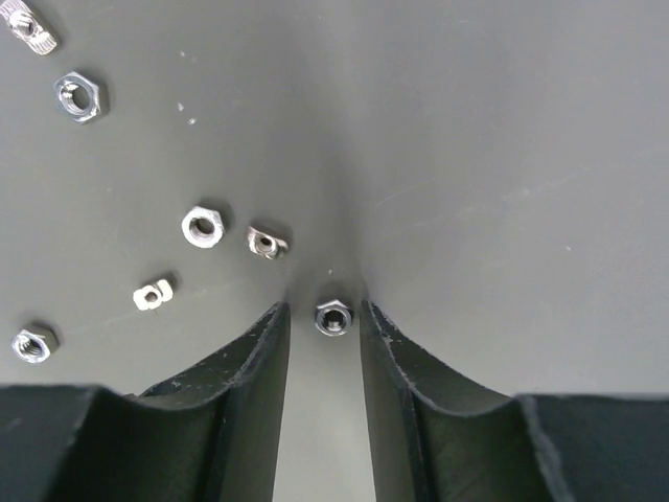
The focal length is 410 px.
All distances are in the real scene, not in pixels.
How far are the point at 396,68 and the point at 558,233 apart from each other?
0.254ft

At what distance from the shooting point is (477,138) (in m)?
0.128

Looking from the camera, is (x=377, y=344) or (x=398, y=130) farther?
(x=398, y=130)

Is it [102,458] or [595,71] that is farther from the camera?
[595,71]

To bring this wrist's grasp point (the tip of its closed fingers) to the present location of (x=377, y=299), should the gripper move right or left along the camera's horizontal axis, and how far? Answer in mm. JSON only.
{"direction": "right", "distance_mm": 19}

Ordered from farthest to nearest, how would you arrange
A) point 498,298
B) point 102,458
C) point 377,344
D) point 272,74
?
point 498,298
point 272,74
point 377,344
point 102,458

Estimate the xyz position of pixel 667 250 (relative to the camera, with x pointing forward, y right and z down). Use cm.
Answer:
(14.0, 11.5, -0.1)

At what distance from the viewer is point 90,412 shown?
32 mm

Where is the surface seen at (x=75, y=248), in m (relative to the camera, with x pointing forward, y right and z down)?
(0.144, -0.092, -0.002)

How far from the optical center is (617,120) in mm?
125

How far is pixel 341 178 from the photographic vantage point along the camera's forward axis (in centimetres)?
13.3

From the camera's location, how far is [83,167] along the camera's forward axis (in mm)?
133

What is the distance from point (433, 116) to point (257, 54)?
0.183ft

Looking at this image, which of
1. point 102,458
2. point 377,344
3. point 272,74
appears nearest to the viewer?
point 102,458

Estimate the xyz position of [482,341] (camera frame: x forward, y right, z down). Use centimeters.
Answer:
(15.5, 5.6, 3.3)

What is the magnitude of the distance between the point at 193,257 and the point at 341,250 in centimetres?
5.2

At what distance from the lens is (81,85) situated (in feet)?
0.399

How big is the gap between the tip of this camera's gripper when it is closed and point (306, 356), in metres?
0.023

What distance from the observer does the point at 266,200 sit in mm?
136

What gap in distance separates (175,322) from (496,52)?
0.141m

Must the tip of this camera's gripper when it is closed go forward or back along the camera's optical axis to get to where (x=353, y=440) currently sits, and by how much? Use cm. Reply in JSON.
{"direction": "forward", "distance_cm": 2.5}

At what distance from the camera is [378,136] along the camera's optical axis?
0.421 feet

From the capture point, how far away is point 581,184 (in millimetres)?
132

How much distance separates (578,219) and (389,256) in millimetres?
65

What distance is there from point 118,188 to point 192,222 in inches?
1.07

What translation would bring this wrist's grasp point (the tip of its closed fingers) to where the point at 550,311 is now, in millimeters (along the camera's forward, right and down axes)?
(1, 83, 1)

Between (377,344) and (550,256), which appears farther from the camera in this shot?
(550,256)
